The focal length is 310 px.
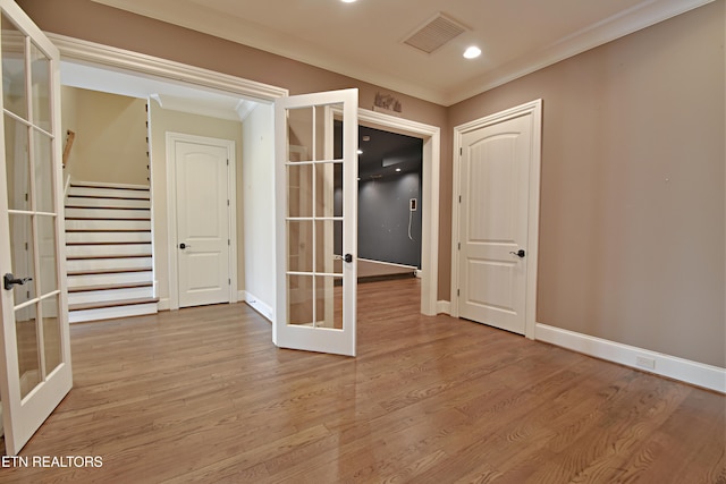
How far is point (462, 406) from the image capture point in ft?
6.64

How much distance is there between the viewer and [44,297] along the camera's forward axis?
188 centimetres

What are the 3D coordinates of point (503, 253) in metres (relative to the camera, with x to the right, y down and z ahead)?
(1.60, 0.13, 3.49)

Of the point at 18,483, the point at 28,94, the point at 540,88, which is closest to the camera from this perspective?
the point at 18,483

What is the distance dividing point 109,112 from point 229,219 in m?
4.33

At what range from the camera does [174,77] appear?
8.01 ft

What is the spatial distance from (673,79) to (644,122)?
1.05 ft

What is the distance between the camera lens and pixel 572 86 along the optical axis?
2.90 metres

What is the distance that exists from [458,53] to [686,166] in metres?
2.14

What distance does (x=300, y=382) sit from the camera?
2326mm

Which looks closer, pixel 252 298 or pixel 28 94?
pixel 28 94

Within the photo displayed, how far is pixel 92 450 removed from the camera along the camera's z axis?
63.2 inches

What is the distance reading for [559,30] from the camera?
2.71 metres

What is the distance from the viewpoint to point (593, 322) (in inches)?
111

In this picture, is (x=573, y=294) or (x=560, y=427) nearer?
(x=560, y=427)

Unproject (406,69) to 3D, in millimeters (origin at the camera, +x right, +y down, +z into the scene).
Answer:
(491, -1937, 3434)

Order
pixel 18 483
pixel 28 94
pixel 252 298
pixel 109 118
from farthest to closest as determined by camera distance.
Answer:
pixel 109 118
pixel 252 298
pixel 28 94
pixel 18 483

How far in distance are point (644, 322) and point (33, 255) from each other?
437cm

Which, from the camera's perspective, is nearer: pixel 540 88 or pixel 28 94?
pixel 28 94

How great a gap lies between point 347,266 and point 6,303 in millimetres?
2051

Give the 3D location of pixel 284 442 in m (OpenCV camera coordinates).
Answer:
(-0.43, 1.10, 1.67)

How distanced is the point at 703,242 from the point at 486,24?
2.39m

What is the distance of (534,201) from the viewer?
3172 millimetres
